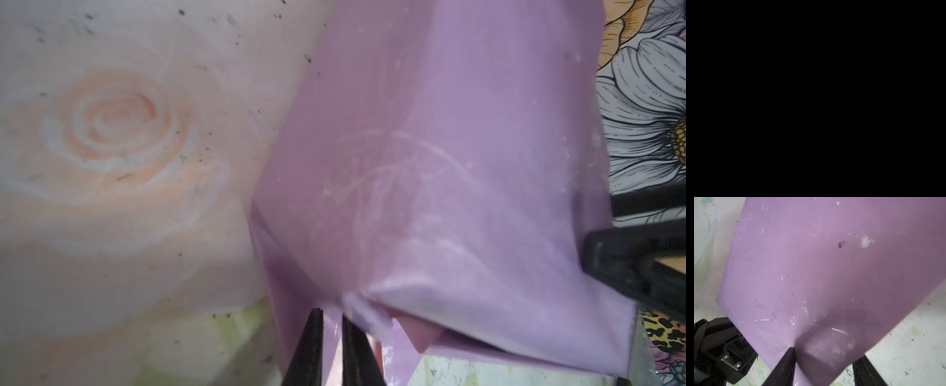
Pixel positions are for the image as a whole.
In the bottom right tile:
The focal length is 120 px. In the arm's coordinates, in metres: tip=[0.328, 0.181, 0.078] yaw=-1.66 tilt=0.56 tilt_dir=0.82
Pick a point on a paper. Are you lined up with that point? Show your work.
Paper: at (823, 255)
Where the gripper would land: (822, 354)
Error right in the image ≈ 0.004 m
Error up in the image ≈ 0.070 m
Image right, in the arm's axes = (cos(yaw), sin(yaw)) = (cos(-1.66), sin(-1.66)) = (-0.089, -0.996)
Image up, in the arm's axes = (-sin(yaw), cos(yaw)) = (0.996, -0.089)
Move = error right × image right + error up × image up = 0.004 × (-0.089, -0.996) + 0.070 × (0.996, -0.089) = (0.069, -0.010) m
New position = tip + move = (0.328, 0.181) + (0.069, -0.010) = (0.397, 0.171) m
Length of the move = √(0.069² + (-0.010)²) = 0.070 m
Lined up (within 0.02 m)? 0.070 ≥ 0.02, so no
